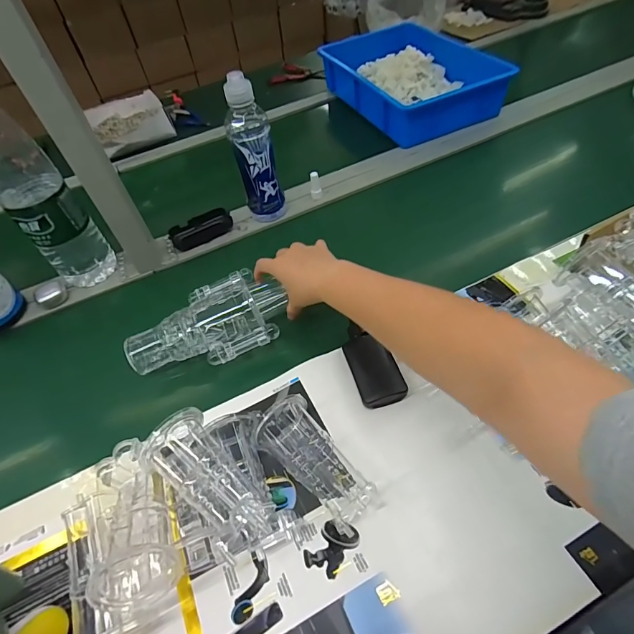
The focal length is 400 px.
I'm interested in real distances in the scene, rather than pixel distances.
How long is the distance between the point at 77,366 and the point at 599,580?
0.833 m

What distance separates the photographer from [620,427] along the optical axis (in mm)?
223

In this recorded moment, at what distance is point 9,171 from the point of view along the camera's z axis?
52.8cm

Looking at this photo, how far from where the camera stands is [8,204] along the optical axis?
548 mm

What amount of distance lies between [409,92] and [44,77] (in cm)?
77.6

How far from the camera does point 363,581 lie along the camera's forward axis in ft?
1.199

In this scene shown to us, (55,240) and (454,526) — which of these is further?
(55,240)

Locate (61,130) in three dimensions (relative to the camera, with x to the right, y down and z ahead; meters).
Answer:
(-0.312, -0.228, 0.487)

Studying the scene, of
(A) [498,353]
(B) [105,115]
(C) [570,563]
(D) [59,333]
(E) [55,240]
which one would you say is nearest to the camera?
(A) [498,353]

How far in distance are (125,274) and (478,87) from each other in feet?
2.500

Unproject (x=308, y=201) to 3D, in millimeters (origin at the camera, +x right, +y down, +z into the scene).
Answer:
(-17, -219, 756)

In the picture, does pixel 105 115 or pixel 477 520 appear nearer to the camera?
pixel 477 520

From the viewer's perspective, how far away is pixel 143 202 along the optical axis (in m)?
0.836

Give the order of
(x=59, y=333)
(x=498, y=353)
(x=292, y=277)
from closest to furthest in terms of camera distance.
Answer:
(x=498, y=353) < (x=292, y=277) < (x=59, y=333)

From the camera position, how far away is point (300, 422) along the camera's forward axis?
1.422 ft

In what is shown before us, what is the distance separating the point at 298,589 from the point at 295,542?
3.8cm

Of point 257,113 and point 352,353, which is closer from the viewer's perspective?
point 352,353

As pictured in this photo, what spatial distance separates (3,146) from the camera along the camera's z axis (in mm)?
512

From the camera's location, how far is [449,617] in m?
0.346

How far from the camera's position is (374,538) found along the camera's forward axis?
1.270ft

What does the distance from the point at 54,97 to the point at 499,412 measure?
576 millimetres

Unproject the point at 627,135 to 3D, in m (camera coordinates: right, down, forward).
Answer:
(0.645, -0.378, 0.831)

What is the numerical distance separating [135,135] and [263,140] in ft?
1.451
